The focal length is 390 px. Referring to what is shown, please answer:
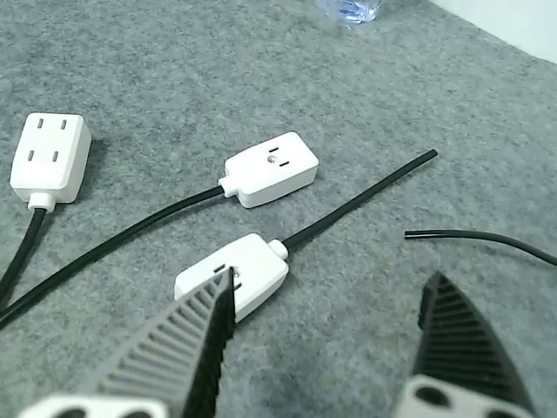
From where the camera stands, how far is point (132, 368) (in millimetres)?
82

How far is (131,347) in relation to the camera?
0.290ft

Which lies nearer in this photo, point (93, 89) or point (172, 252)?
point (172, 252)

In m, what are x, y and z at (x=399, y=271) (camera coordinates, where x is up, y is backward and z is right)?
(-0.033, -0.211, 0.066)

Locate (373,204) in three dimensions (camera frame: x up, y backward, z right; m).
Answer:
(0.003, -0.237, 0.059)

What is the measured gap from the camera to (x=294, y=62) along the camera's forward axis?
1.026 feet

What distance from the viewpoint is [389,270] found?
21.1cm

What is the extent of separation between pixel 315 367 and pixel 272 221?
3.15 inches

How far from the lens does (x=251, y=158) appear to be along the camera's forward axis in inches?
8.67

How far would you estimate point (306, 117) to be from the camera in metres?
0.28

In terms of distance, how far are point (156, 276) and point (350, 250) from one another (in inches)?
4.03

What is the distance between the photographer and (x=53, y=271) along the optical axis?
7.38 inches

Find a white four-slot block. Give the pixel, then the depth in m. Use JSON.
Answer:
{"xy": [51, 157], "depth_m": 0.202}

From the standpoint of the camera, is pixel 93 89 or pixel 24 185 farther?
pixel 93 89

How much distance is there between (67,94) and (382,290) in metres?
0.23

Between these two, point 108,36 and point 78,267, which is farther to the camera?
point 108,36

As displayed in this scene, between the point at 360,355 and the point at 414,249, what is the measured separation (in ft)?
0.23

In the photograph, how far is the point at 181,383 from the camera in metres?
0.08
